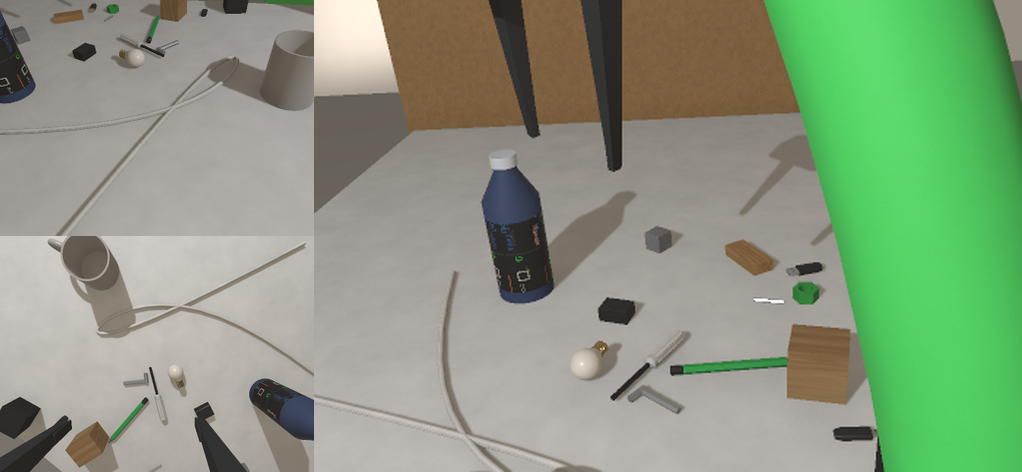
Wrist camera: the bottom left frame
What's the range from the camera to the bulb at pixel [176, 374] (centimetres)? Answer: 37.1
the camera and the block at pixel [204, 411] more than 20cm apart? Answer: Yes.
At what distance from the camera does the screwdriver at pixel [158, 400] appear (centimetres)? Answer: 39.7
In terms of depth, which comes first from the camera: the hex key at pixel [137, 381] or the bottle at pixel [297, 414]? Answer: bottle
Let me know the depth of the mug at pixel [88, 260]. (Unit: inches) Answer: 14.4
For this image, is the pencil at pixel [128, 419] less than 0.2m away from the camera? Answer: No.
